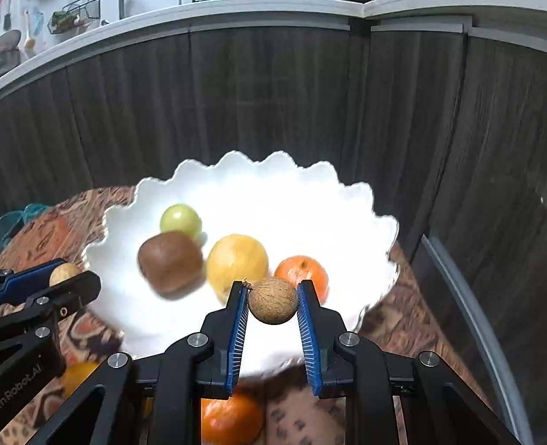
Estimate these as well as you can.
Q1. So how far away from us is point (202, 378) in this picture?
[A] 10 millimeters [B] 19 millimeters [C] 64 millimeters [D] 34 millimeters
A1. C

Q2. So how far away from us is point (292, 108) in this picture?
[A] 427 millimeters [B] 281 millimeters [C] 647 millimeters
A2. C

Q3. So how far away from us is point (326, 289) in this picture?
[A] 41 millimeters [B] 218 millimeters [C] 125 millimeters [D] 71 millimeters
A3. B

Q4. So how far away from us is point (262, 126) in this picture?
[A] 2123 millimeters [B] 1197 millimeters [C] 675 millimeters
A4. C

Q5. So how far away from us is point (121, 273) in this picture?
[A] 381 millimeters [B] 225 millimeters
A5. B

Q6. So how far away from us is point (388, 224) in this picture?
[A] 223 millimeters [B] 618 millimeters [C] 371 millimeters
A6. A

